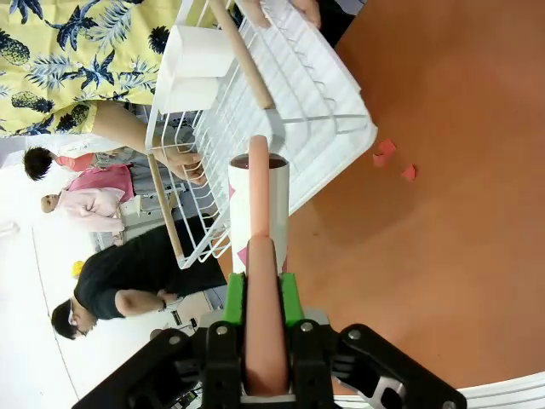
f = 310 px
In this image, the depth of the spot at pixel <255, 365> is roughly nine centimetres.
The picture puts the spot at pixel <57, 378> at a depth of three hundred fifty-two centimetres.
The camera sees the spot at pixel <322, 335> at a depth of ten centimetres.
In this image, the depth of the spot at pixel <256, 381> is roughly nine centimetres.
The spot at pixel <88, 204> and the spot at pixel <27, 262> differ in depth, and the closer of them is the spot at pixel <88, 204>.
